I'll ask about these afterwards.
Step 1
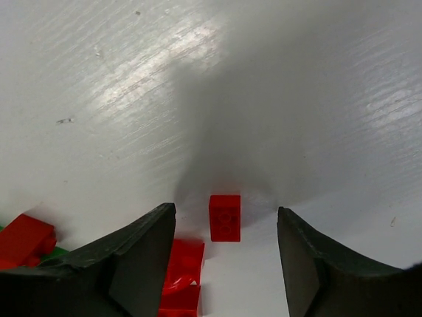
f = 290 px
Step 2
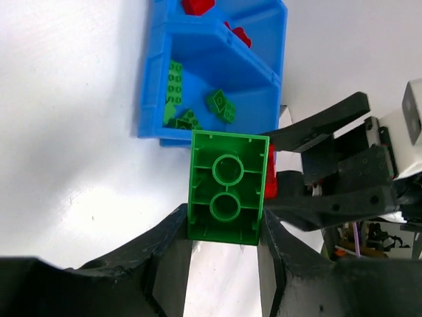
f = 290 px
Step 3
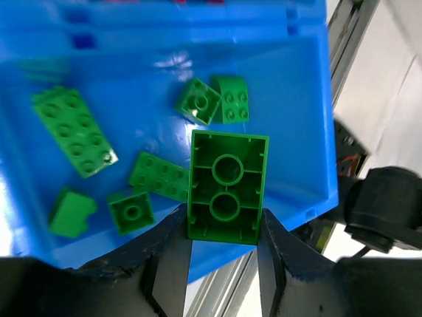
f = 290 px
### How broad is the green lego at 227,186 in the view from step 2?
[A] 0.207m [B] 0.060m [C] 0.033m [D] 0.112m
C

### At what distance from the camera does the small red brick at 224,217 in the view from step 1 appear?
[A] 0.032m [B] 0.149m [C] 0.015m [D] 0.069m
B

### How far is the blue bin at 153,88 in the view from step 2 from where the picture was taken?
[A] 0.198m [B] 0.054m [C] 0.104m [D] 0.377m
D

